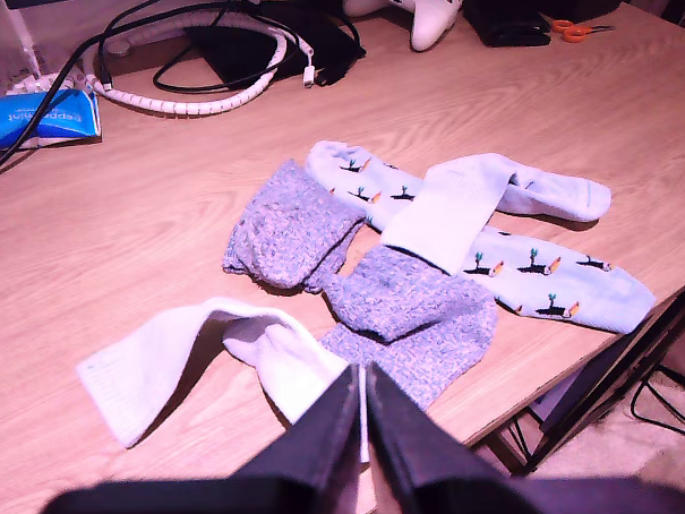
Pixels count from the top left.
[request] the depth at the point at (x=649, y=257)? In mm, please. A rough figure will do.
[reply] 425
[request] Depth to the point at (x=539, y=357), please. In mm, please. A rough figure will do.
[reply] 357
[request] What depth does the camera see the point at (x=411, y=340) at? In mm, please. A rough figure will do.
[reply] 356
